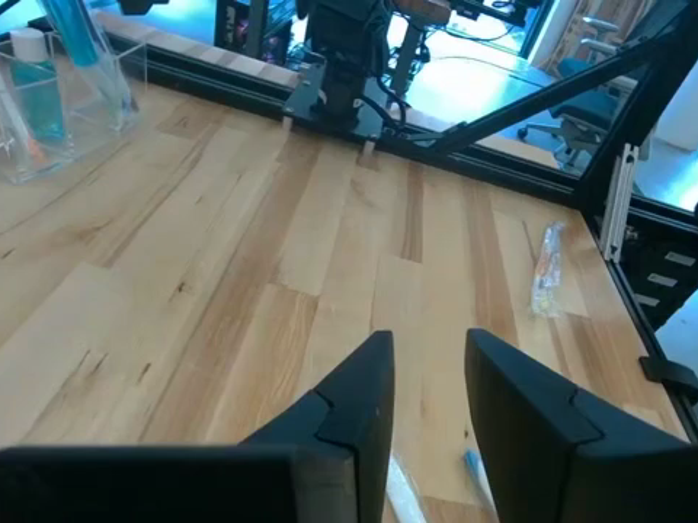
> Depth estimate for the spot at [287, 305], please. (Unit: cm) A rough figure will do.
37 cm
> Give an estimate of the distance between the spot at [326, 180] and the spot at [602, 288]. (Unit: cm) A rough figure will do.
33 cm
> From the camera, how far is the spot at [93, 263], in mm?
363 mm
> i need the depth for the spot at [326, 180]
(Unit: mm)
531 mm
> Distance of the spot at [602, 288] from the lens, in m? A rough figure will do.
0.50 m
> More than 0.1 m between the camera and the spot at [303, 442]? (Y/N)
N
